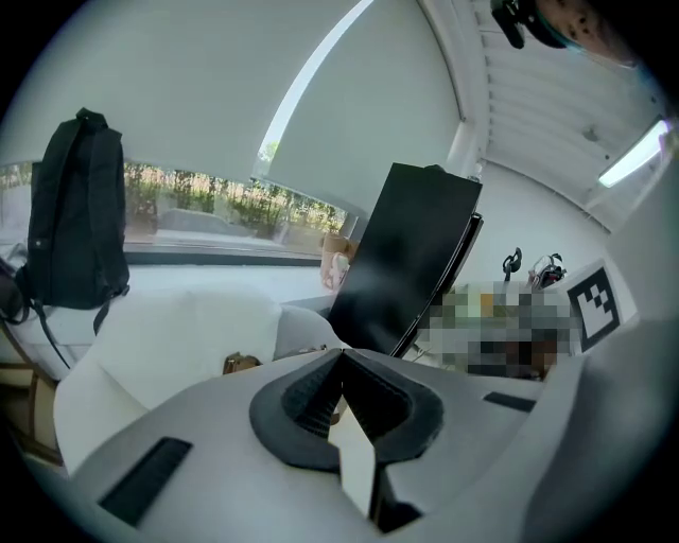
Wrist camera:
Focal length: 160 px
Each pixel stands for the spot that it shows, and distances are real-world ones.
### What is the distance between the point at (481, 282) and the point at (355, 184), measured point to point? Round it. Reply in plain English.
Roughly 97 inches.

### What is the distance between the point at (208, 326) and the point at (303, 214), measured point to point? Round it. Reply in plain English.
Roughly 28 inches.

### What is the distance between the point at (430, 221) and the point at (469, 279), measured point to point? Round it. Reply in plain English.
Roughly 92 inches.

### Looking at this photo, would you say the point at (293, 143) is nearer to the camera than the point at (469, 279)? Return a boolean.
true

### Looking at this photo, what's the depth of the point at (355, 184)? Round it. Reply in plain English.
Roughly 30 inches from the viewpoint.

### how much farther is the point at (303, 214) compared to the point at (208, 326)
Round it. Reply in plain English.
Roughly 23 inches farther from the camera.

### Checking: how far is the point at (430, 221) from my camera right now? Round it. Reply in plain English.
The point at (430, 221) sits about 19 inches away.

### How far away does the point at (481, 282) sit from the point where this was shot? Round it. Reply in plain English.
It's roughly 77 inches from the lens.

